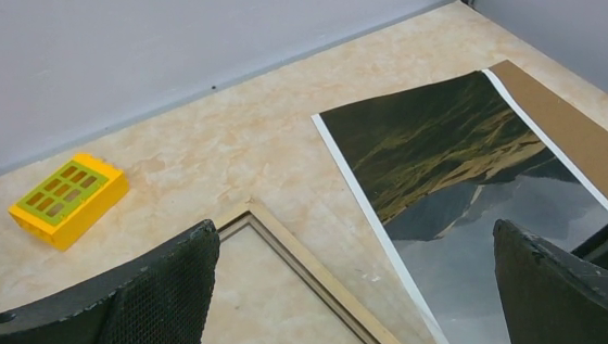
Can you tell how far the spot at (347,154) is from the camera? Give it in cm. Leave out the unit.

60.6

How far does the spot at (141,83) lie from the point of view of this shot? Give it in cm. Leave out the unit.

65.1

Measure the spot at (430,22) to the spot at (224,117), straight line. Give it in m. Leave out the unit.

0.423

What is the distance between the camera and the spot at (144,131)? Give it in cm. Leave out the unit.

63.4

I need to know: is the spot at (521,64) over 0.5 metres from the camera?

Yes.

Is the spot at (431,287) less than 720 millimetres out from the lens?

Yes.

